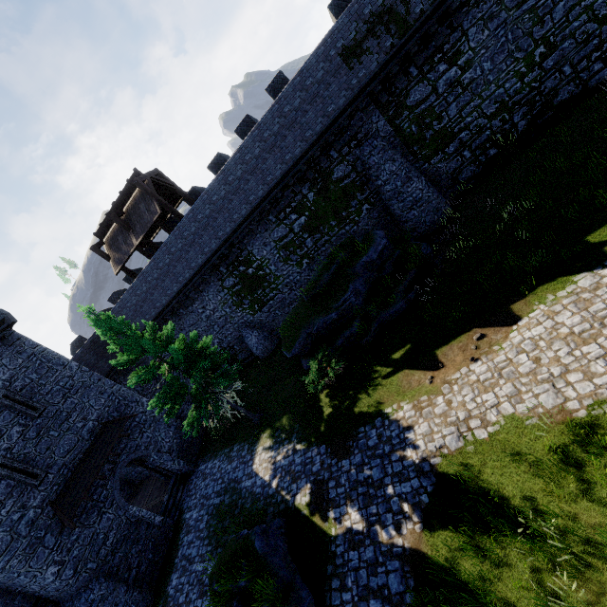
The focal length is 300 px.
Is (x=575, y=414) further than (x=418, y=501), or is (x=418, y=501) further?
(x=418, y=501)

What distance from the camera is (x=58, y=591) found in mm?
14453

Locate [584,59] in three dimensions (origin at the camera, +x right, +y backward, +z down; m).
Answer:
(12.83, -13.84, -11.14)

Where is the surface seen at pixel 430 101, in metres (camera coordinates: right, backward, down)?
(6.20, -14.87, -9.92)

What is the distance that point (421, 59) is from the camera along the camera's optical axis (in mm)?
13836

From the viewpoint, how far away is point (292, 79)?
14.1 meters

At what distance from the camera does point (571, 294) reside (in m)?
9.09

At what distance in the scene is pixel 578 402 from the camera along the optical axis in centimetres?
741

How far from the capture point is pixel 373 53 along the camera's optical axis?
13508 mm

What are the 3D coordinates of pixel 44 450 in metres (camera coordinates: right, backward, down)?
(-13.66, -15.98, 7.72)

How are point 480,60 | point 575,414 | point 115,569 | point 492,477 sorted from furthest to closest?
1. point 115,569
2. point 480,60
3. point 492,477
4. point 575,414

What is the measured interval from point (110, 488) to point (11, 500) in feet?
13.7

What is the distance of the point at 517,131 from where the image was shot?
611 inches

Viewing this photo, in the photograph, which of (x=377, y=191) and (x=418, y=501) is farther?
(x=377, y=191)

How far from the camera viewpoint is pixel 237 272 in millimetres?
20547

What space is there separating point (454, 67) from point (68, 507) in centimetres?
2816

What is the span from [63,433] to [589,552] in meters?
22.1

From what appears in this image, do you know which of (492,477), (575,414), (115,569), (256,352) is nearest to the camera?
(575,414)

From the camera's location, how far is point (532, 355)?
8.84m

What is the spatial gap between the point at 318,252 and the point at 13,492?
19748 mm

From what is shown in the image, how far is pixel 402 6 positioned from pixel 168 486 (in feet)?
94.9

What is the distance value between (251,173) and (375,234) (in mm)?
7432
